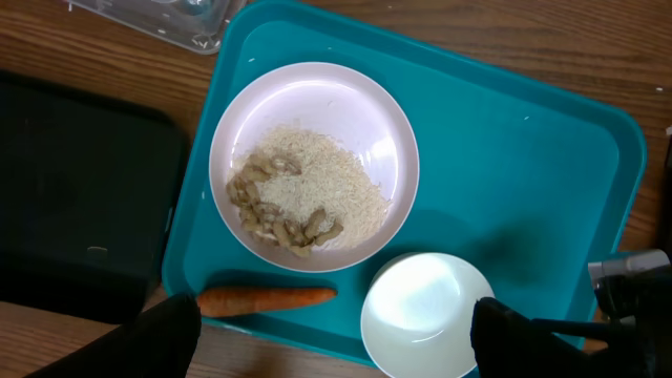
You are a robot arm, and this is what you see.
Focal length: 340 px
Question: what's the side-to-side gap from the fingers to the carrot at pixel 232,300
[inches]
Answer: left: 4 inches

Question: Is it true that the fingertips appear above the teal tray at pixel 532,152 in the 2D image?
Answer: no

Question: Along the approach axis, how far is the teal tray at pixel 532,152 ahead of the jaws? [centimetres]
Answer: 24 centimetres

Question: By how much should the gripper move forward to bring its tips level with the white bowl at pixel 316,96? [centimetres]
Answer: 25 centimetres

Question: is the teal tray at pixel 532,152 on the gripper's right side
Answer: yes

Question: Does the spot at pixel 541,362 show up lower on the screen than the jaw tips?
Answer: yes

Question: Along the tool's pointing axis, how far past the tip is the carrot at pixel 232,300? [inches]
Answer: 6 inches

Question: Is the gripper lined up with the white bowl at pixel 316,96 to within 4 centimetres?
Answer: yes

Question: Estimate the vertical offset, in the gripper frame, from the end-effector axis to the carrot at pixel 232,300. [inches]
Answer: down: 6 inches

